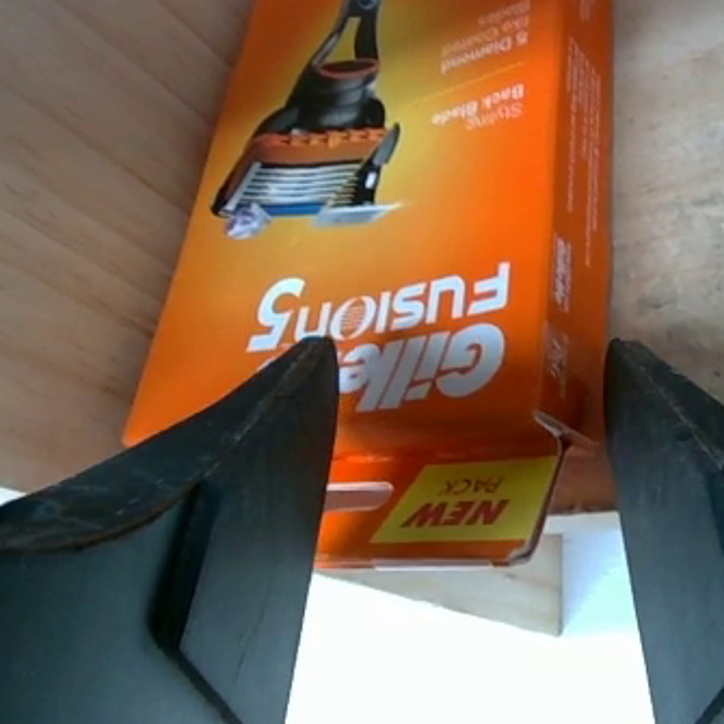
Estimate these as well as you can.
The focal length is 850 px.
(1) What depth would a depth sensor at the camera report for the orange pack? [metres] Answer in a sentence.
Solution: The orange pack lies at roughly 0.171 meters from the camera.
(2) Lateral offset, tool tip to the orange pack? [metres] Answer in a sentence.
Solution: With respect to the gripper tips, the lateral displacement of the orange pack is 0.010 meters to the left.
